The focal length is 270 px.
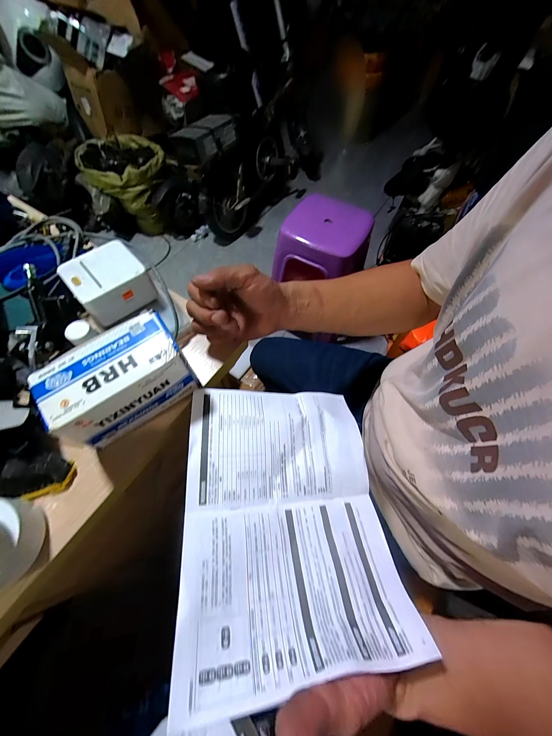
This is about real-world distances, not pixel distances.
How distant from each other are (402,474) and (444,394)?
0.392 ft

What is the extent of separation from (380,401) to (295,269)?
2.521 feet

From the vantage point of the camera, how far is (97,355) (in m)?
0.27

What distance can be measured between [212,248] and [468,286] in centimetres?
152.7

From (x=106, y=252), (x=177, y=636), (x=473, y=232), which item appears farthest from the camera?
(x=106, y=252)

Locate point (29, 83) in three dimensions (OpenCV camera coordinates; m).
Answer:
(-1.098, -1.271, 1.200)

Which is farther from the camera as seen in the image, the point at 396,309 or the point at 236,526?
the point at 396,309

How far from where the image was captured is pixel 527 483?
0.20 metres

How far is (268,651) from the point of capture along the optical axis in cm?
21.8

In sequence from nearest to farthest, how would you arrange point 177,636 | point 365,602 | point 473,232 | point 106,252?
point 177,636 < point 365,602 < point 473,232 < point 106,252

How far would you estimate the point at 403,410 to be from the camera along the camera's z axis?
0.35 m

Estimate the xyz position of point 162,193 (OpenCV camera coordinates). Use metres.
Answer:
(-0.567, -0.877, 1.349)

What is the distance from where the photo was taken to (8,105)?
1192 mm

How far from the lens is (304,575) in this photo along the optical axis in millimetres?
262

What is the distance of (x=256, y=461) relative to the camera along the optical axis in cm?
31.3

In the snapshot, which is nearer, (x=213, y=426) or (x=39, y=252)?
(x=213, y=426)

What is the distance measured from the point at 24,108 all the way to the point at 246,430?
186.7 centimetres

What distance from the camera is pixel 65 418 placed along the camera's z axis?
0.24 m

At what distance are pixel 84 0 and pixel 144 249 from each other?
1.00 metres

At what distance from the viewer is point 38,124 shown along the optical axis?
1.27 m

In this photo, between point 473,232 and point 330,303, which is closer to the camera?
point 473,232

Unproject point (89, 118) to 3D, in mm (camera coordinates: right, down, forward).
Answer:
(-918, -1224, 1322)

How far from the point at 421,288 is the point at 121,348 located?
0.40 metres
